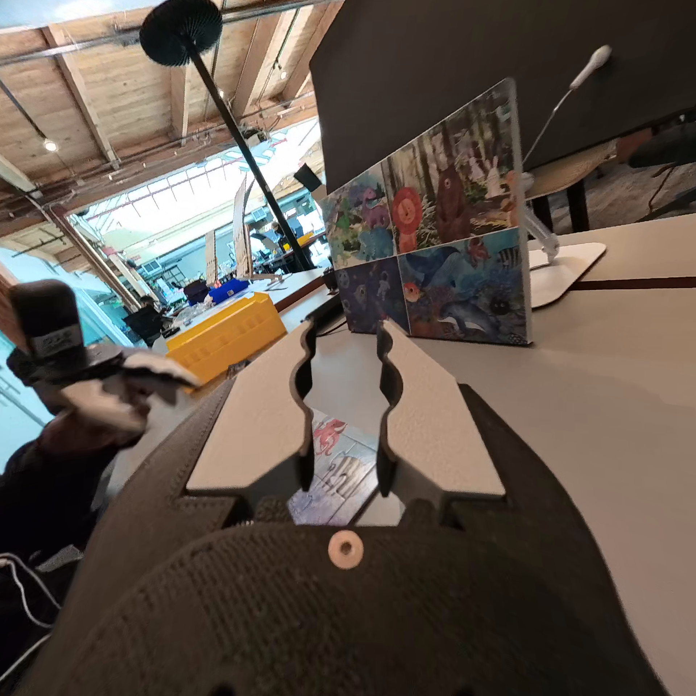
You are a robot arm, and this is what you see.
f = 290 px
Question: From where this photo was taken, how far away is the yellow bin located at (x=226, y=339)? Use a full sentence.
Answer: Seen from the camera, the yellow bin located at (x=226, y=339) lies at a depth of 65.5 centimeters.

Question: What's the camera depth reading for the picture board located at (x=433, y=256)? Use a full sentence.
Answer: Relative to the camera, the picture board located at (x=433, y=256) sits at a depth of 33.4 centimeters.

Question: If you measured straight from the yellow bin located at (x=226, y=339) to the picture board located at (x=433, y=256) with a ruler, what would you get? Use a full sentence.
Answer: Measured point to point, the yellow bin located at (x=226, y=339) and the picture board located at (x=433, y=256) are 49.8 centimeters apart.

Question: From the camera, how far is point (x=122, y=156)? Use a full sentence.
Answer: The distance between the lens and point (x=122, y=156) is 476.6 centimeters.

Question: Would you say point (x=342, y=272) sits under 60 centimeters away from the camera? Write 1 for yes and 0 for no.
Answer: 1

